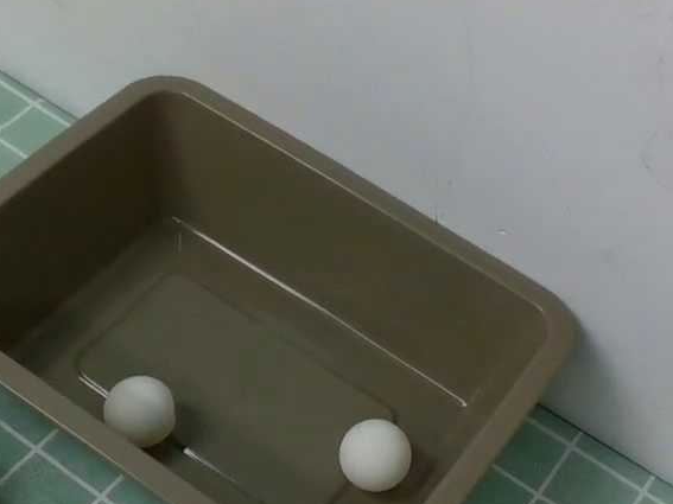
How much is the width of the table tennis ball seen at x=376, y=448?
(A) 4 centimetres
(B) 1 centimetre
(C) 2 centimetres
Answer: (A)
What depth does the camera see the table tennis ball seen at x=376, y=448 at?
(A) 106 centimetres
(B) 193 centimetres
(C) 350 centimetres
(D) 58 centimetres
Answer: (D)
